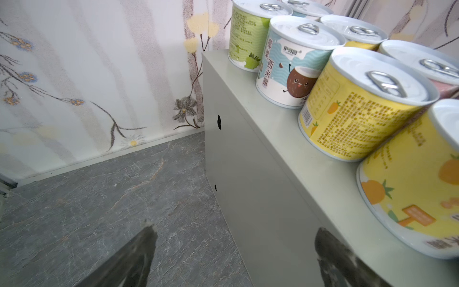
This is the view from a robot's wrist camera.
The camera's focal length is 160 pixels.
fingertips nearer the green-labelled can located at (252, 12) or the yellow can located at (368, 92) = the yellow can
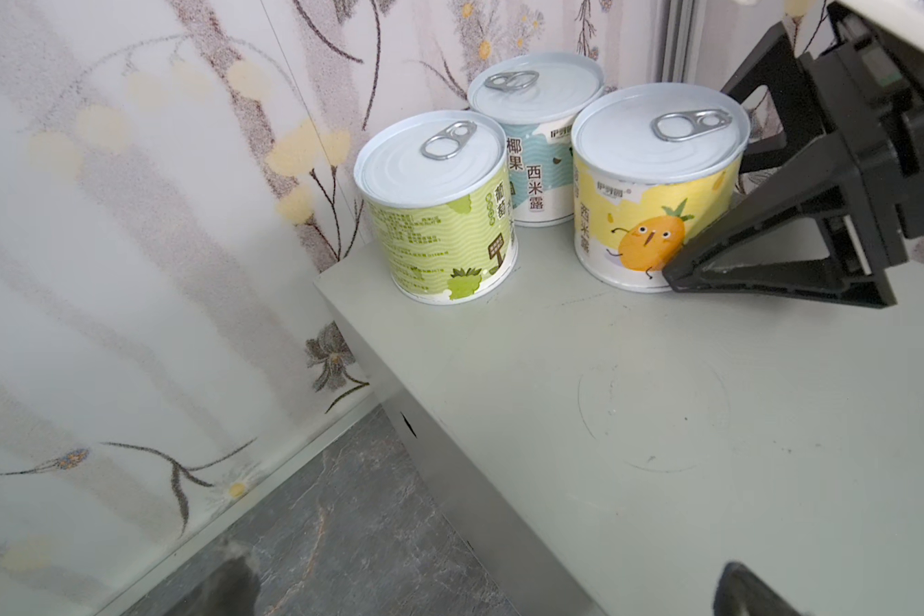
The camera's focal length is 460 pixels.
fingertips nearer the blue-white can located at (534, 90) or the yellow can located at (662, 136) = the yellow can
